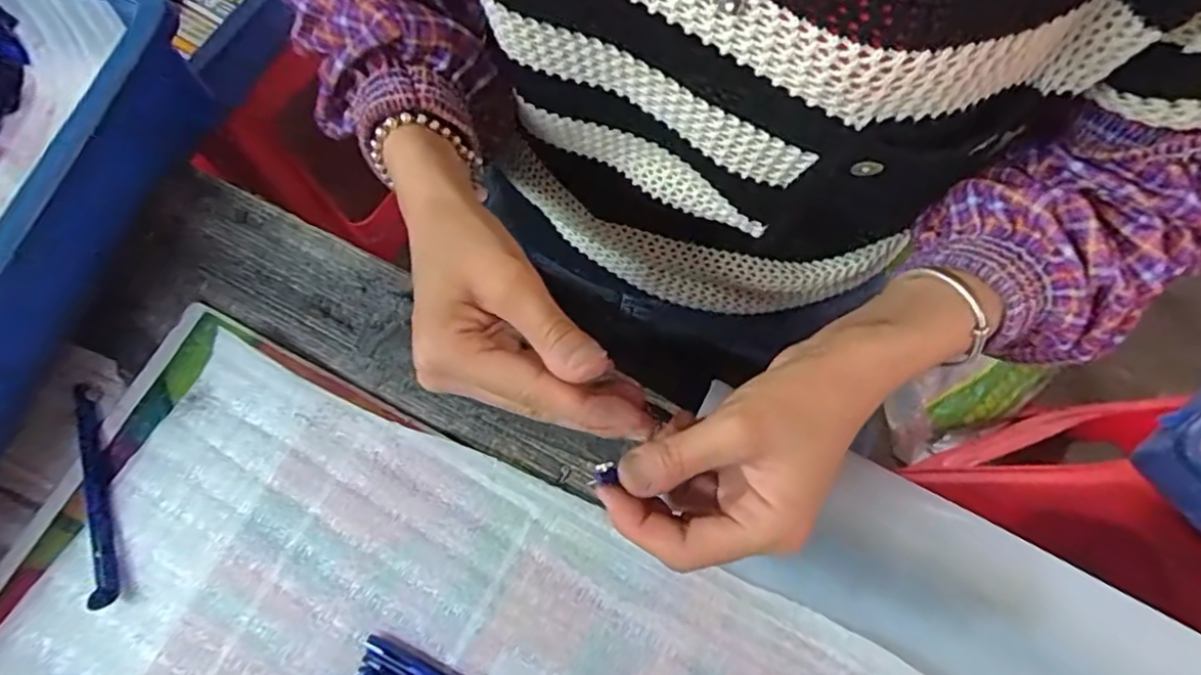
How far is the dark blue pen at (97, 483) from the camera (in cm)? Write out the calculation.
Opposite edges: (90, 386), (104, 608)
Physical size across the view ≈ 11.8 cm
Apparent size = sqrt((104 - 90)^2 + (608 - 386)^2) = 222 px
Focal length ≈ 620 px
Depth = focal length * physical size / apparent size = 620 * 11.8 / 222 = 33.0 cm
